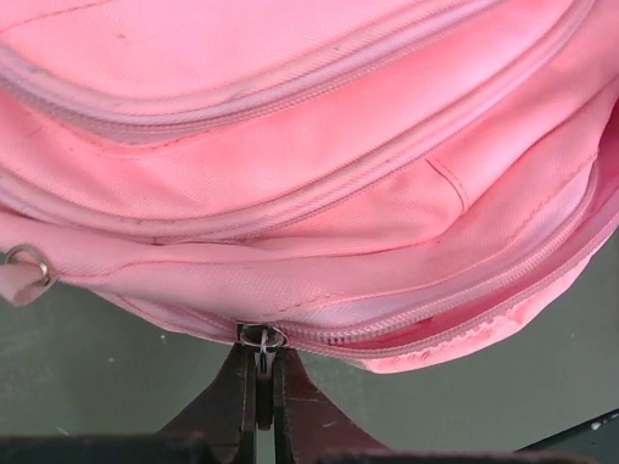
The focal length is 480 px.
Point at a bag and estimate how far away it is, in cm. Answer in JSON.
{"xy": [378, 179], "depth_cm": 13.6}
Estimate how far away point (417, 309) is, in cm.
13.0
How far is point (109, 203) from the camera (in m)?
0.118
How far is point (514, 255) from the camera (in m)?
0.142
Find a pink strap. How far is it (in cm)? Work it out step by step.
Position in the image: (16, 280)
Edges: (3, 264), (30, 301)
Apparent size = √((30 - 3)² + (301 - 264)²) = 46 px
True size ≈ 1.1 cm
Distance from the camera = focal length × true size / apparent size = 480 × 1.1 / 46 = 11.5 cm
